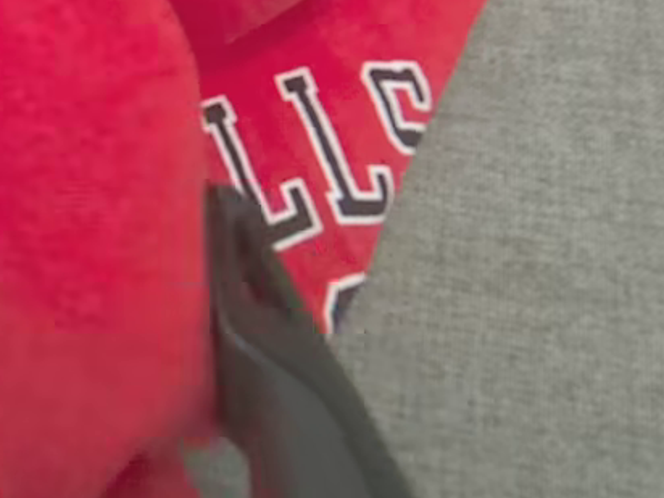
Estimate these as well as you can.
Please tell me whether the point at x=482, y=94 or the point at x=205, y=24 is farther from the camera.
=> the point at x=482, y=94
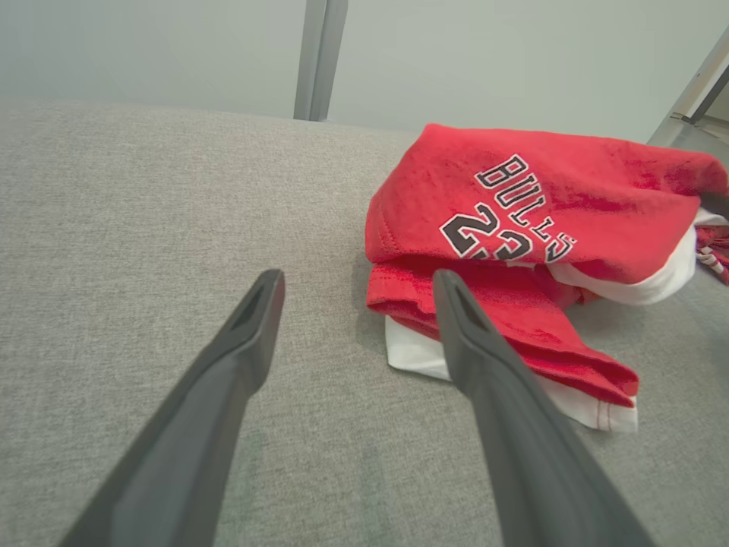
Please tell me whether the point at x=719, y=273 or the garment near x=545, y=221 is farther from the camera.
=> the point at x=719, y=273
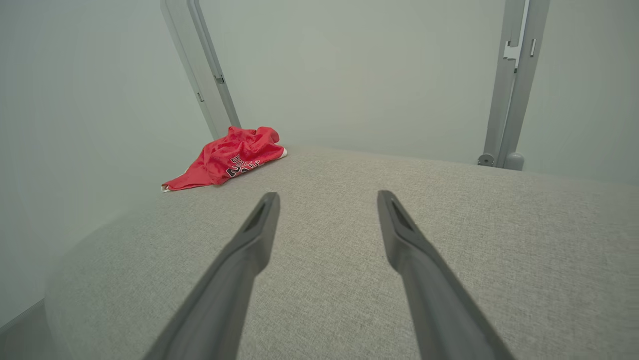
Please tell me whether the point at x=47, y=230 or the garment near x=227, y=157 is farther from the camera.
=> the point at x=47, y=230
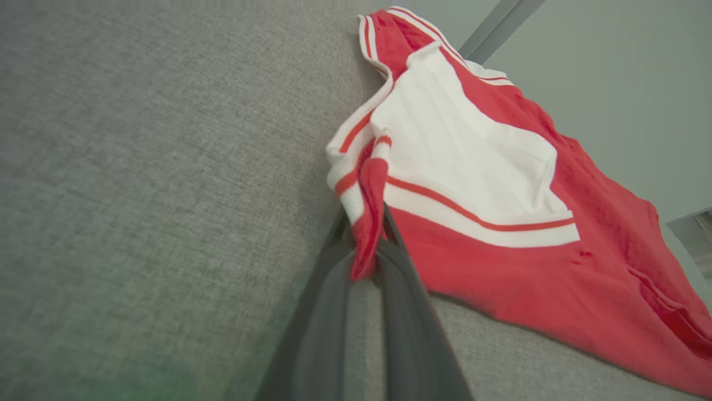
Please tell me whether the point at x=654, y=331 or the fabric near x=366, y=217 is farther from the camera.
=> the point at x=654, y=331
